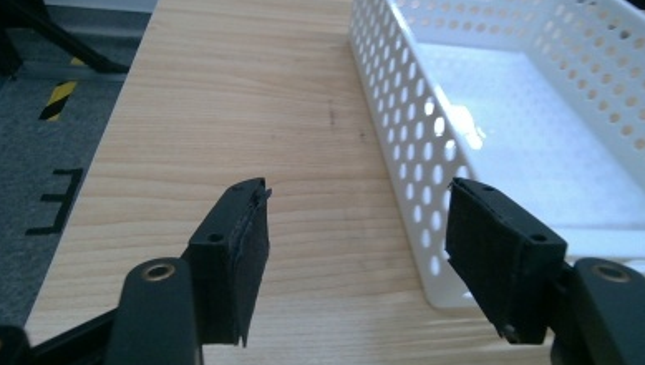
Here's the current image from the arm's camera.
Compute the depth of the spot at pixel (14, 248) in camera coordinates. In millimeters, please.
approx. 790 mm
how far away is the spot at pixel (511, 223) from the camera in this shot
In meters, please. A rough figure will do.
approx. 0.08 m
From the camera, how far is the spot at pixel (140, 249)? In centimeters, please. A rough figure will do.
approx. 18 cm
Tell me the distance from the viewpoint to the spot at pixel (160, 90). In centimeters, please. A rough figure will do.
approx. 26 cm
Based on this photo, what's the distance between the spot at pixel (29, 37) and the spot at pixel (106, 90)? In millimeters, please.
approx. 420 mm
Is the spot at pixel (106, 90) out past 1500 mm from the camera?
no
